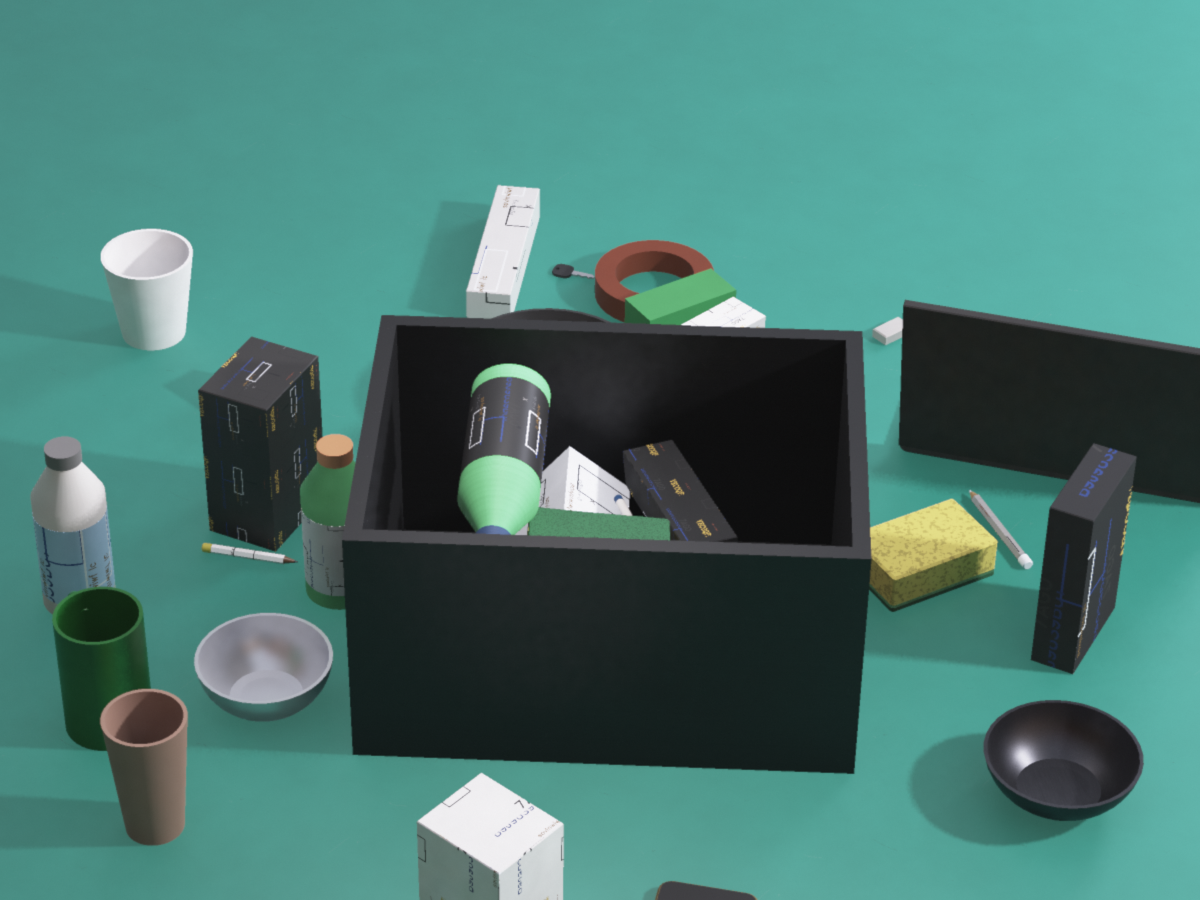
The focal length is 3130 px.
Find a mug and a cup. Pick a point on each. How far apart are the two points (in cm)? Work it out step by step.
Mug: pixel (98, 656), depth ≈ 243.8 cm
Cup: pixel (148, 762), depth ≈ 235.0 cm
Difference in the image plane ≈ 9.0 cm
Depth difference = 243.8 - 235.0 = 8.8 cm
Total distance = √(difference in the image plane² + depth difference²) = √(9.0² + 8.8²) = 12.6 cm
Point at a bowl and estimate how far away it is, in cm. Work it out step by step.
Location: (1062, 759)
Opposite edges: (986, 760), (1143, 760)
Span in pixels = 1143 - 986 = 157 px
Actual span ≈ 12.2 cm
Distance = focal length × actual span / span in pixels = 3130 × 12.2 / 157 = 243.2 cm
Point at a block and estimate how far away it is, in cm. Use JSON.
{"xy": [888, 331], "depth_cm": 295.8}
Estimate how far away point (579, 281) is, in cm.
303.9
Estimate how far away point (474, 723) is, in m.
2.471
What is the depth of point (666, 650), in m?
2.417
